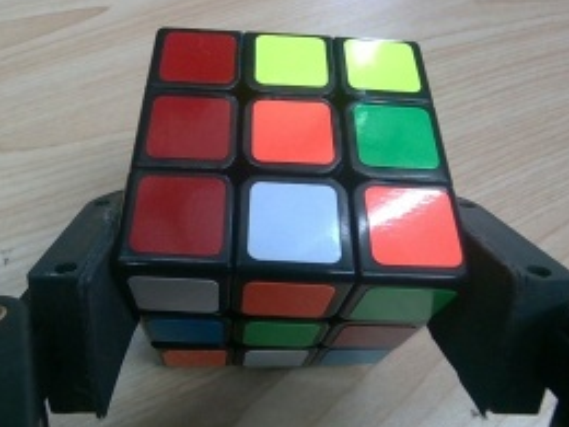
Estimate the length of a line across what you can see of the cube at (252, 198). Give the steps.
Actual span ≈ 5.3 cm
Edges: (125, 198), (454, 198)
Apparent span = 454 - 125 = 329 px
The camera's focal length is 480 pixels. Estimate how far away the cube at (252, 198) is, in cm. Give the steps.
Depth = focal length × actual span / apparent span = 480 × 5.3 / 329 = 7.7 cm
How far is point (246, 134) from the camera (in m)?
0.082
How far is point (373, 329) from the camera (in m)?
0.087
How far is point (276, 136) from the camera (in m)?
0.082
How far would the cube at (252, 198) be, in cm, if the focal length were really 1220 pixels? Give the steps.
Depth = focal length × actual span / apparent span = 1220 × 5.3 / 329 = 19.7 cm
